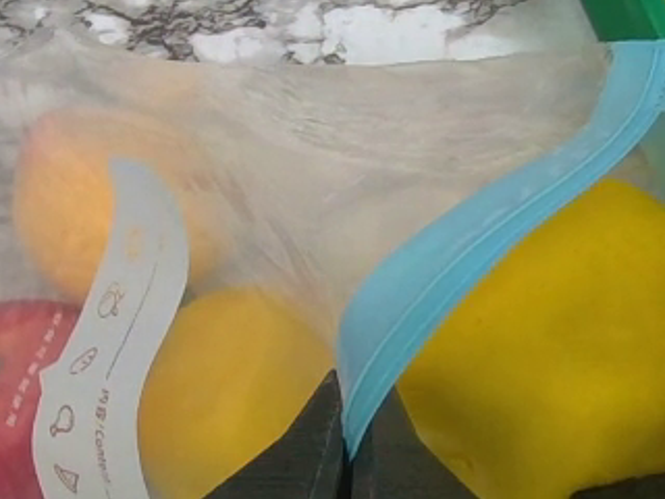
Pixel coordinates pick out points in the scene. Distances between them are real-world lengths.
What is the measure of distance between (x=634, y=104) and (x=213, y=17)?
26.8cm

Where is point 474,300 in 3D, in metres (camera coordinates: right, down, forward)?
(0.026, 0.009, 0.145)

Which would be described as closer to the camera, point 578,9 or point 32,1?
point 32,1

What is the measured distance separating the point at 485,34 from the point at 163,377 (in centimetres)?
22.1

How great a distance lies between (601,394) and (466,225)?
0.042m

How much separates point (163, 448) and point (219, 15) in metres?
0.198

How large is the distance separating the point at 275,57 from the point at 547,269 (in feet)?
0.818

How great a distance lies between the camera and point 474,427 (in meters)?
0.147

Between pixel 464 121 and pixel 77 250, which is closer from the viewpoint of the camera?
pixel 77 250

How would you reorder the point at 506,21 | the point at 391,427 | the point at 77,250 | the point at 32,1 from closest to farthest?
the point at 391,427 < the point at 77,250 < the point at 32,1 < the point at 506,21

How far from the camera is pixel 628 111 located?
132 mm

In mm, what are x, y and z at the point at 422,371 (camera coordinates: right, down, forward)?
(17, 22, 149)

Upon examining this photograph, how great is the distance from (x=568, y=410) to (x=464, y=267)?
0.041 meters

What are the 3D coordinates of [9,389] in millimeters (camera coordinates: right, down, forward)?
(-101, 44, 260)

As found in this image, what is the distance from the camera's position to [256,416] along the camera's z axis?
25.3 centimetres

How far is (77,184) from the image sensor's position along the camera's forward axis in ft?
0.975

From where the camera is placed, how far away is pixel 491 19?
38.3 centimetres

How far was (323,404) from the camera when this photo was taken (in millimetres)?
123

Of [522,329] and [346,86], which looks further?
[346,86]

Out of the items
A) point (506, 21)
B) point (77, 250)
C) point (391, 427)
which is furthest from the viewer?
point (506, 21)

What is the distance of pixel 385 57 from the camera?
0.374 meters

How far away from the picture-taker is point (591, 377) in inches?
5.49

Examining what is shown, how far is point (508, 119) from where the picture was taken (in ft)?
1.206
